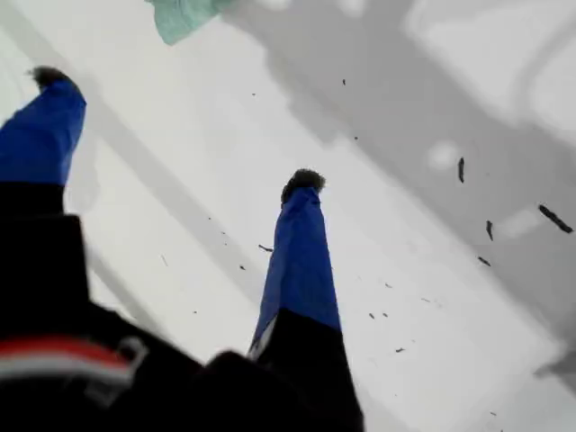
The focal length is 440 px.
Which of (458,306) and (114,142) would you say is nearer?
(458,306)

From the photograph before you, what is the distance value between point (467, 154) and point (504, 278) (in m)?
0.064

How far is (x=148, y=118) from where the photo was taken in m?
0.290

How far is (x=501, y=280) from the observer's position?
0.209m

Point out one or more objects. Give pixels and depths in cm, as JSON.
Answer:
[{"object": "cloth", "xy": [184, 15], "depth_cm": 23.6}]

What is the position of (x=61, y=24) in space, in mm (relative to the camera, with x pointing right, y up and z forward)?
(-150, 129, 299)

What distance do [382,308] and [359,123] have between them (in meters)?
0.109

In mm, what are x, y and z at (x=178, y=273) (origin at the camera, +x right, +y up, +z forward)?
(-85, -45, 355)

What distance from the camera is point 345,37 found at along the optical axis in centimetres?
19.2

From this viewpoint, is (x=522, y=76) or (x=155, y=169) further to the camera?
(x=155, y=169)

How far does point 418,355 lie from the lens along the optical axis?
0.256 meters

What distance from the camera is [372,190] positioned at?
0.726ft

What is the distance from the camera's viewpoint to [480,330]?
0.228 metres

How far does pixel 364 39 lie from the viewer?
7.38 inches

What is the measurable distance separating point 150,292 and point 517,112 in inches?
12.67

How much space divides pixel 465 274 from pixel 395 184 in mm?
56

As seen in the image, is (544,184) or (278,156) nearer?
(544,184)

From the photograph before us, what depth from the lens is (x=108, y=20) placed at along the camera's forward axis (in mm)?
272
